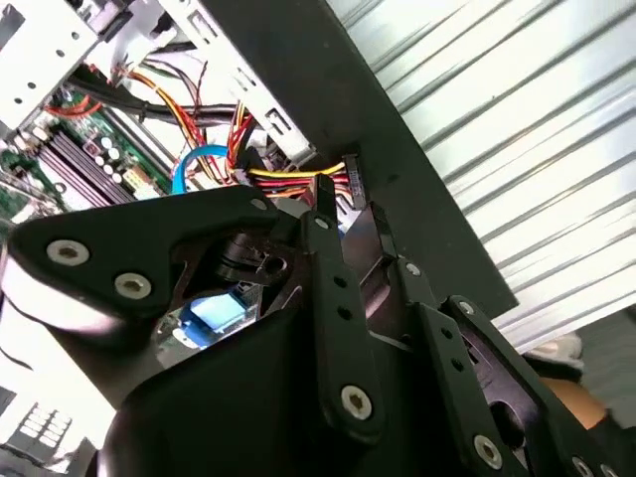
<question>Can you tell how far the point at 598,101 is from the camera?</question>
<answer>Approximately 12.7 inches</answer>
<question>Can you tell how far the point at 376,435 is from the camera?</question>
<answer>Approximately 2.4 inches</answer>
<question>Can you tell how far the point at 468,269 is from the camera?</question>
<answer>Approximately 7.7 inches</answer>
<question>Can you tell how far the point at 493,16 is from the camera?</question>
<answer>Approximately 11.4 inches</answer>
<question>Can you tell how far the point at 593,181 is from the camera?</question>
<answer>Approximately 14.1 inches</answer>
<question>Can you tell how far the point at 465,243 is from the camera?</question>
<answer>Approximately 7.4 inches</answer>
